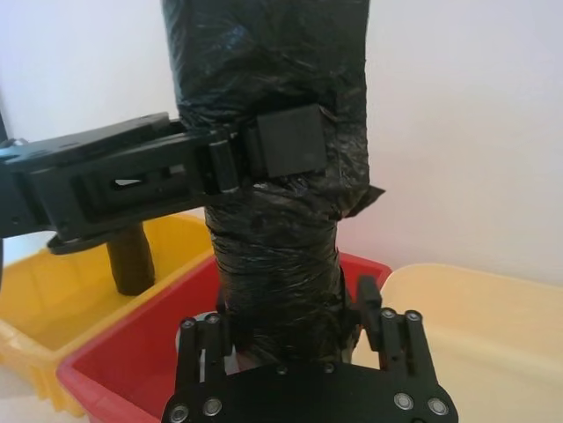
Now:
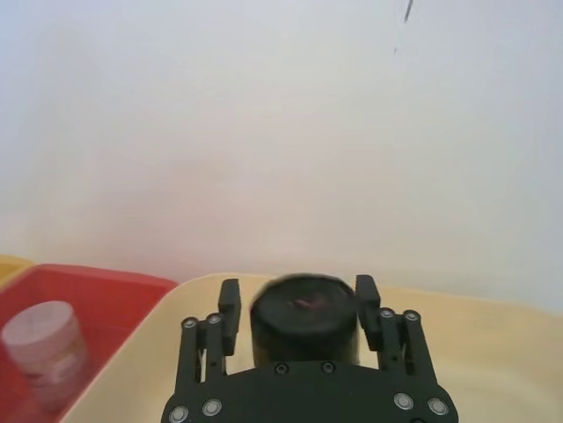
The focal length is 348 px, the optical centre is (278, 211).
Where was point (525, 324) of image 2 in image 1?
out of view
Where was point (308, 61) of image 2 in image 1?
out of view
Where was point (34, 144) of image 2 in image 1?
hidden
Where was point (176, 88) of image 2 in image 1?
[403, 77]
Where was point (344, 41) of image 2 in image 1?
out of view
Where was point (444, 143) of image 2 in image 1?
out of view
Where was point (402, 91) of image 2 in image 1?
out of view
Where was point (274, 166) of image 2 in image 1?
[499, 161]
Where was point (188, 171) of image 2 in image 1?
[395, 160]
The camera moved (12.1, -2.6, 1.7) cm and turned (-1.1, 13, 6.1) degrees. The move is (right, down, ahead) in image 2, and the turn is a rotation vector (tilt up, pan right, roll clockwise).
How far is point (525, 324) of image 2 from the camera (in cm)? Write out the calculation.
Match in image 1: out of view, so can't triangulate
Depth by eye ≈ 26.0 cm
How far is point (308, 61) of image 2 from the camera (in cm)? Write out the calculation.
Match in image 1: out of view, so can't triangulate
Depth by eye ≈ 27.3 cm
